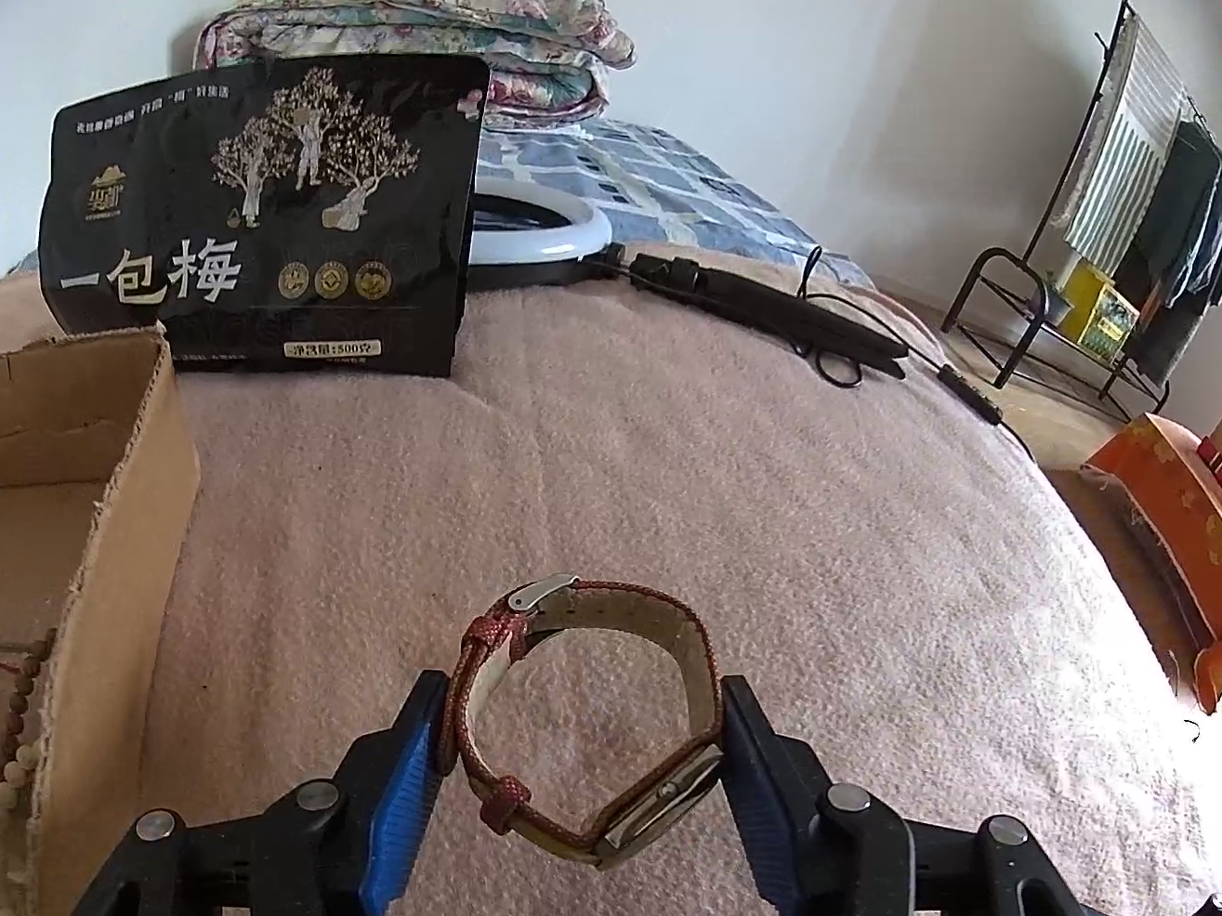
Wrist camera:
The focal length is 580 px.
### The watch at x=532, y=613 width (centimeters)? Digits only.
5.3

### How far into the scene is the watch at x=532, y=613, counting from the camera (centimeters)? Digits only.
12.0

